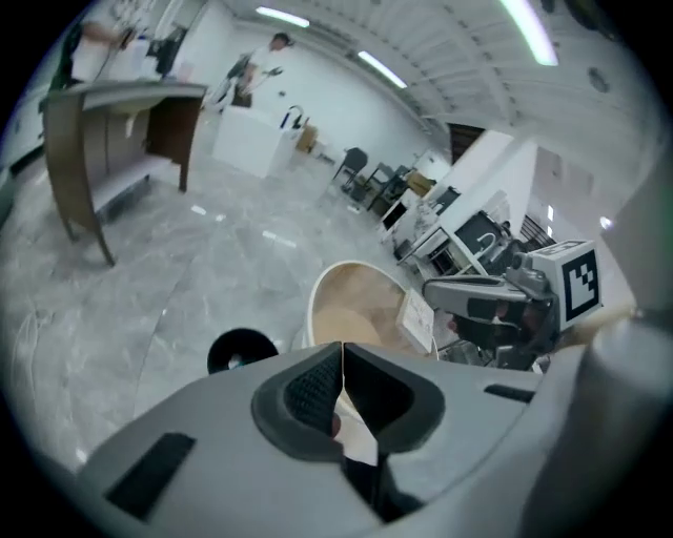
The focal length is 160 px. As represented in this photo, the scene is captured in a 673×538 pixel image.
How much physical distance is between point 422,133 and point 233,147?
5027mm

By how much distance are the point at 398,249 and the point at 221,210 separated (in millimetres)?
2147

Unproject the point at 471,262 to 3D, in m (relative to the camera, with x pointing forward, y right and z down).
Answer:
(1.206, 1.221, -0.043)

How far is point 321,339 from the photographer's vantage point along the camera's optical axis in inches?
24.72

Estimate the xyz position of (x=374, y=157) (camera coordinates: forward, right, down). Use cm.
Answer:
(405.7, 106.8, -323.4)

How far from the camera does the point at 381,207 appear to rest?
312.8cm

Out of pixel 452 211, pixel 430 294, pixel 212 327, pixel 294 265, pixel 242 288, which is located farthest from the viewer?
pixel 452 211

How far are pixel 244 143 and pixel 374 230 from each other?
2.027 meters

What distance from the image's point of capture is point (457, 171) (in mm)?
2060

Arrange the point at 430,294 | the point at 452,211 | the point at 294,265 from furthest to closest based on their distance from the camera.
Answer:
the point at 452,211
the point at 294,265
the point at 430,294

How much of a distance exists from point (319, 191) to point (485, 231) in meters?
2.295

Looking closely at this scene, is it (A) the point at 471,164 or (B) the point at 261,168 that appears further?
(A) the point at 471,164

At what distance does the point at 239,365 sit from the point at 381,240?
2127 mm

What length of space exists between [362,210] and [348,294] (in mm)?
2239

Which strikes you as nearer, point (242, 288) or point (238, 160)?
point (242, 288)

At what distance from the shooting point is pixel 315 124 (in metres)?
3.292

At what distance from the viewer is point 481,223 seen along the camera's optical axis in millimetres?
1607

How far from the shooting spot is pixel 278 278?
3.009ft

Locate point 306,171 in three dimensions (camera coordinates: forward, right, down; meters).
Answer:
(2.451, -0.546, -1.632)

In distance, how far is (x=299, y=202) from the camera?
5.356 feet

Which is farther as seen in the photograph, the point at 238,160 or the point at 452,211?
the point at 452,211

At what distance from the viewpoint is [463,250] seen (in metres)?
1.319

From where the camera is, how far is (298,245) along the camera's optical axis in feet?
3.930
